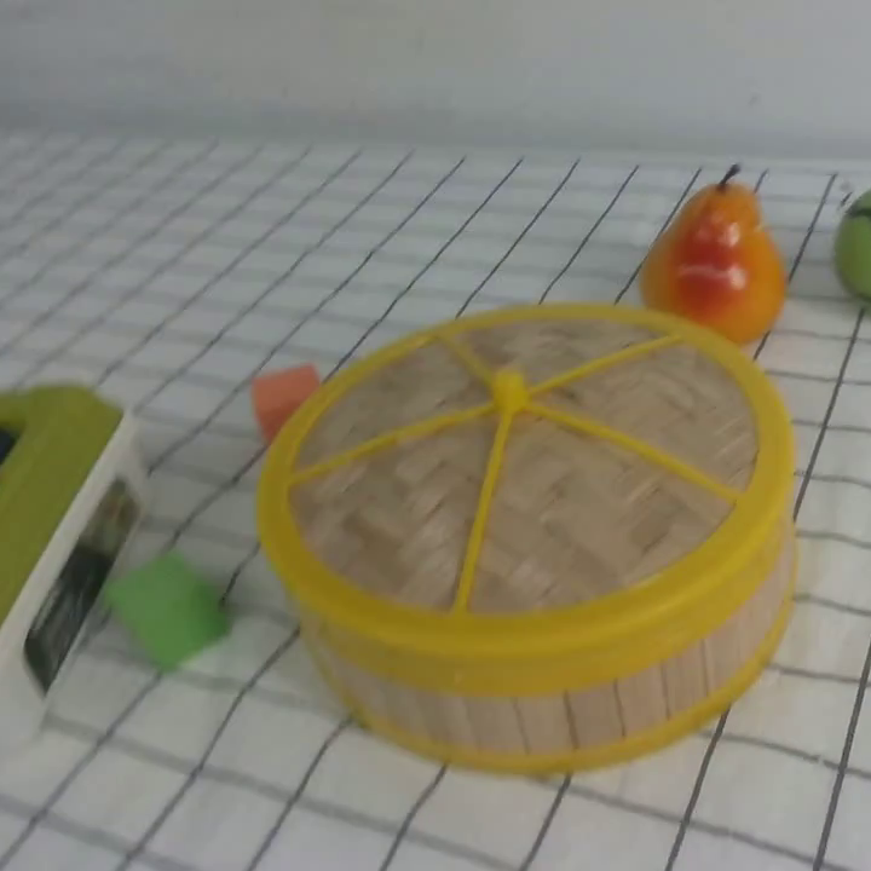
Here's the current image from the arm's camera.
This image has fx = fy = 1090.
### How far does the camera sit from the basket in centimetres?
42.8 cm

### In the real world, how wide is the basket in centimetres?
20.3 cm

